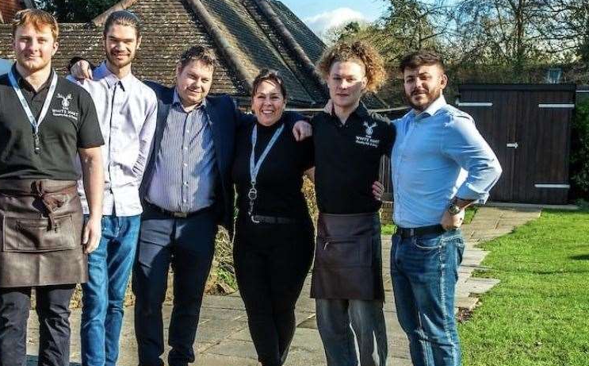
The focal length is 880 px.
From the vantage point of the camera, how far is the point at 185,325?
188 inches

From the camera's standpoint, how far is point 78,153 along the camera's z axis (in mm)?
4154

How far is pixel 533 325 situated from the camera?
6.69 m

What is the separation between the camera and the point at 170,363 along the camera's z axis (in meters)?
4.81

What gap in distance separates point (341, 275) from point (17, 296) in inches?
62.6

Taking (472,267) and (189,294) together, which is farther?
(472,267)

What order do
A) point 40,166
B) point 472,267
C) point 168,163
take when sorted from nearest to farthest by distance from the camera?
point 40,166 < point 168,163 < point 472,267

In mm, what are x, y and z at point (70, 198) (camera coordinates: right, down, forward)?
(-1052, 71, 4045)

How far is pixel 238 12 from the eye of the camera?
23.6 metres

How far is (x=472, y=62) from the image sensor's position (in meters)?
27.4

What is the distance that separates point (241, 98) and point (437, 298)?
558 inches

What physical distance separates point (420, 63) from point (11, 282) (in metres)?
2.17

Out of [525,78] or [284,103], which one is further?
[525,78]

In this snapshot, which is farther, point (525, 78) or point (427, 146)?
point (525, 78)

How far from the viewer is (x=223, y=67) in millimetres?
19132

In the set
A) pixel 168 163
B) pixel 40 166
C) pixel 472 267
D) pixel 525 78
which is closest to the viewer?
pixel 40 166

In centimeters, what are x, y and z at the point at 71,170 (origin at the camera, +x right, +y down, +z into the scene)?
(-105, -6, 405)

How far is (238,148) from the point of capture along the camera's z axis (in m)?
4.74

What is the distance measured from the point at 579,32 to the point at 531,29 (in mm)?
1521

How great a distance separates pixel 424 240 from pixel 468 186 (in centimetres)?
34

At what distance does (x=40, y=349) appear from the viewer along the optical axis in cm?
406

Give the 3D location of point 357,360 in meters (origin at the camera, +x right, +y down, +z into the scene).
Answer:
(0.32, 0.93, 4.66)

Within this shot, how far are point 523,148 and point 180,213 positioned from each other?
14.9m
